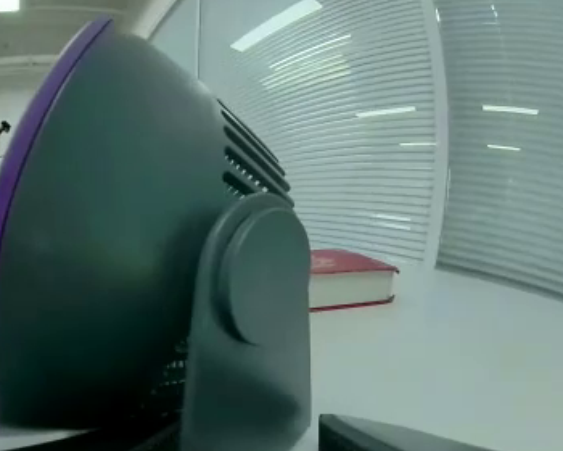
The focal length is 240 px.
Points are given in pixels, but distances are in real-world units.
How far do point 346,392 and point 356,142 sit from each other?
2.329 ft

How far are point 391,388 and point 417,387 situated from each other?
0.074 ft

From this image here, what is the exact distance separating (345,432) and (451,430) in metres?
0.11

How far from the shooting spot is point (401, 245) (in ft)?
2.13

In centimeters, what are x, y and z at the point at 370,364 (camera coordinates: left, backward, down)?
(-8.1, -18.2, 11.4)

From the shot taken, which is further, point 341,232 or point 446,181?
point 341,232

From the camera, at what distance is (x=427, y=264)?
58.6 cm

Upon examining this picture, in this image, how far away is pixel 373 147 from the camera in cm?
69.8

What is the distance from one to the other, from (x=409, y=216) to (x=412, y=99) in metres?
0.31

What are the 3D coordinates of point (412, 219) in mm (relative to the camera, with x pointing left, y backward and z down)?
(-344, -630, -27)

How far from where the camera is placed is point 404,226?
2.113ft

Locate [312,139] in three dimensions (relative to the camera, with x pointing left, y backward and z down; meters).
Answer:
(-0.105, -0.835, -0.287)

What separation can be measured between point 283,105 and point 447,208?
0.64 metres

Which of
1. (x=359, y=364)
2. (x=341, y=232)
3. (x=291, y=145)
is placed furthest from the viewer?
(x=291, y=145)

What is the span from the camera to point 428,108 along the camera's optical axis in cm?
59.5

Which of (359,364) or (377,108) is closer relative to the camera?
(359,364)

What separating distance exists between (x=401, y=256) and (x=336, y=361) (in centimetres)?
53.9

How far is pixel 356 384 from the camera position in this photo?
15.6 cm

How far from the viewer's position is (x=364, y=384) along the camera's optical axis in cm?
15.6

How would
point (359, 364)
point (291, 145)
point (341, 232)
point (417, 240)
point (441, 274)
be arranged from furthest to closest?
point (291, 145) > point (341, 232) > point (417, 240) > point (441, 274) > point (359, 364)

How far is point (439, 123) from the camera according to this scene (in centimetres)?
56.6

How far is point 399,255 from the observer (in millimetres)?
649

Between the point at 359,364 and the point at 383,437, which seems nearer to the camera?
the point at 383,437
